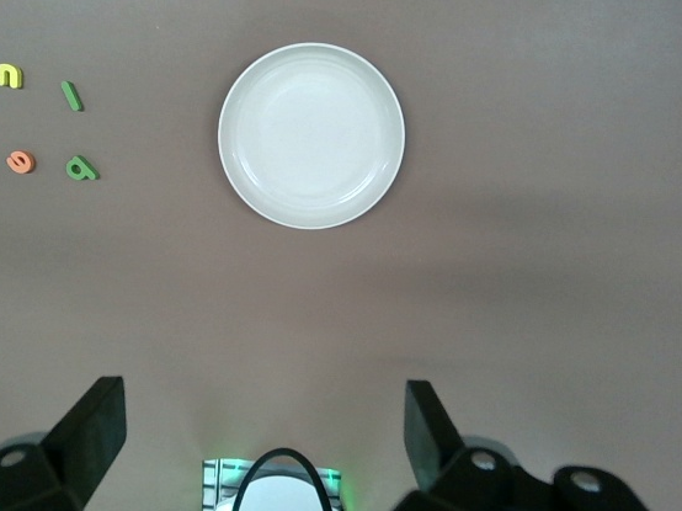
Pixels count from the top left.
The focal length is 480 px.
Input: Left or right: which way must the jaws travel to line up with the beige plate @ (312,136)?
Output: To center on the beige plate @ (312,136), the arm must translate right.
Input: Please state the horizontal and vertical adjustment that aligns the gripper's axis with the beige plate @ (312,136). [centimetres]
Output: The sideways and vertical offset from the gripper's axis to the beige plate @ (312,136) is 2.6 centimeters to the right and 10.6 centimeters up.
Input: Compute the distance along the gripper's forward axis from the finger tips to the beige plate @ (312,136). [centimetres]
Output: Depth-wise, along the approach, the beige plate @ (312,136) lies in front of the fingers by 37.5 centimeters.
